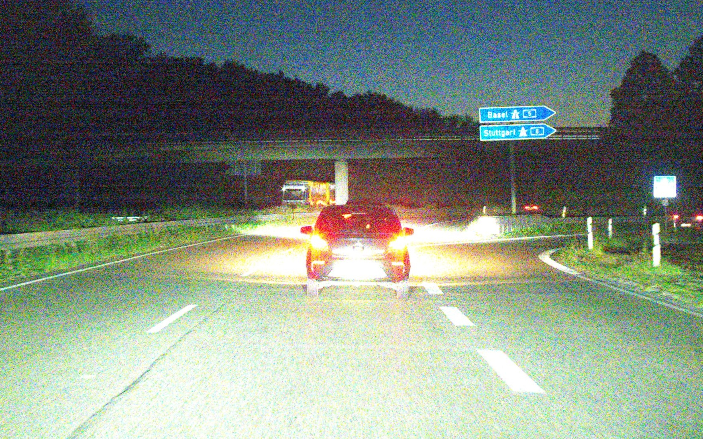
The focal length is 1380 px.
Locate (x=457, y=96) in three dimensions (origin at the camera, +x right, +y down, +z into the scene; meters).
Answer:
(5.22, -6.03, 67.97)

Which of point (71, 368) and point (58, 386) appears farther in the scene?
point (71, 368)

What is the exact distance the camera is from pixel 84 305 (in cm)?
1910

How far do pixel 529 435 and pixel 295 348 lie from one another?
213 inches

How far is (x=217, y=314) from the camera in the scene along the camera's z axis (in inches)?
715

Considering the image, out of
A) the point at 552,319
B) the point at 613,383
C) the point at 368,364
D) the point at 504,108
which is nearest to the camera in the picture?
the point at 613,383

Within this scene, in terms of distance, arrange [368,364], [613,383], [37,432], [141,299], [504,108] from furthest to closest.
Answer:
1. [504,108]
2. [141,299]
3. [368,364]
4. [613,383]
5. [37,432]

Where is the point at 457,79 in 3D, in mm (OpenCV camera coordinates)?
(5224, -6897, 68036)

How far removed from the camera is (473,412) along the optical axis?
10111 mm

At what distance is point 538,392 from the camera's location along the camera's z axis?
11.2 m

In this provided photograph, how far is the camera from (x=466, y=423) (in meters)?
9.53

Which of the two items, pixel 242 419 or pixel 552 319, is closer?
pixel 242 419

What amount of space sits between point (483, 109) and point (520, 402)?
5793cm

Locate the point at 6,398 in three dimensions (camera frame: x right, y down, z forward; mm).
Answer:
(-2602, 1343, 10343)

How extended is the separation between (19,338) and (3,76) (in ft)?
194

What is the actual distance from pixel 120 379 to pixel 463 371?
10.3ft

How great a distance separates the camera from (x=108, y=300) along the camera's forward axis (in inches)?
796

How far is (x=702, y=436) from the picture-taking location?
9.25 m

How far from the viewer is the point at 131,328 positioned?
16.0m

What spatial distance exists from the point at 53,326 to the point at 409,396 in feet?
21.6

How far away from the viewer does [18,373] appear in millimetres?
11850

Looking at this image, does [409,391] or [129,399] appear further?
[409,391]

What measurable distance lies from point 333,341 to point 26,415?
5638 millimetres
